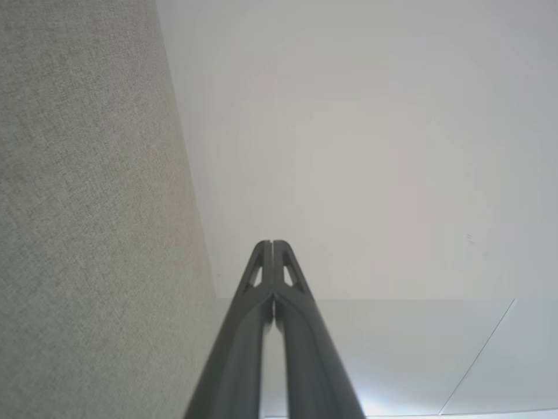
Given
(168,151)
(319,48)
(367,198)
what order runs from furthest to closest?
(367,198) → (319,48) → (168,151)

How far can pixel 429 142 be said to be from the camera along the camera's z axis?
532mm

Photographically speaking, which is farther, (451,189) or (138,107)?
(451,189)

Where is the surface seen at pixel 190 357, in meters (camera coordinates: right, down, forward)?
(-0.113, 0.188, 0.367)

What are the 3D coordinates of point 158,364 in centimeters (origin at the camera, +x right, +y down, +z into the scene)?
(-11.8, 15.2, 28.1)

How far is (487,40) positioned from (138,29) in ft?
1.620

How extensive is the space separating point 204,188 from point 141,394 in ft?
1.493

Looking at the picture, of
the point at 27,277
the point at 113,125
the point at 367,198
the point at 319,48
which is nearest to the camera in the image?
the point at 27,277

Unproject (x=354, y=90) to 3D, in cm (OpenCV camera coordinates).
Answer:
(13.3, -21.2, 50.0)

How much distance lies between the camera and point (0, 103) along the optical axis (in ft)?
0.421

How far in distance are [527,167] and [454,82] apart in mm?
232

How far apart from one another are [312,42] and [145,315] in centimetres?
46.2

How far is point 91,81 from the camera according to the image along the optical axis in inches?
7.54

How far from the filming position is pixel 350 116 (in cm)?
52.5

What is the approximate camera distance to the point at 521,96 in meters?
0.462

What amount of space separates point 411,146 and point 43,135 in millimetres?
550

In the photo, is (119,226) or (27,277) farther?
(119,226)

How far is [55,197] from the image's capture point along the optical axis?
16.1 cm

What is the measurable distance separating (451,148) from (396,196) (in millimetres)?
135

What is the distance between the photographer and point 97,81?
198mm

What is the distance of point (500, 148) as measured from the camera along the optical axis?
51.8cm

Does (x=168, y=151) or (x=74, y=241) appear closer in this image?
(x=74, y=241)

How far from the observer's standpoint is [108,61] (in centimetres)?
21.2
